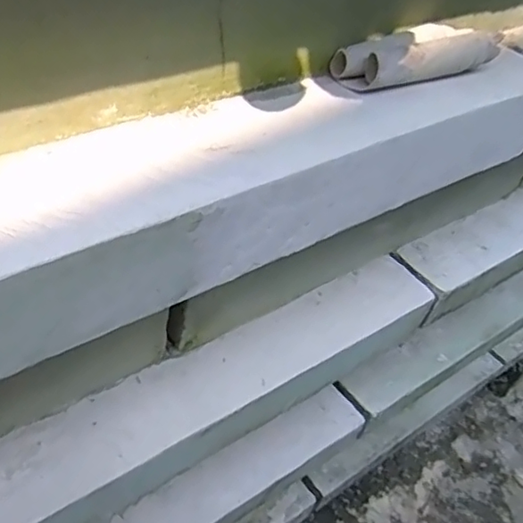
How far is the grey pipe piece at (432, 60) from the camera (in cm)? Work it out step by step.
Edges: (364, 71), (499, 47)
Actual size ≈ 10.3 cm
Size in pixels = √((499 − 364)² + (71 − 47)²) = 137 px
Focal length ≈ 570 px
Depth = focal length × actual size ÷ size in pixels = 570 × 10.3 ÷ 137 = 42.9 cm
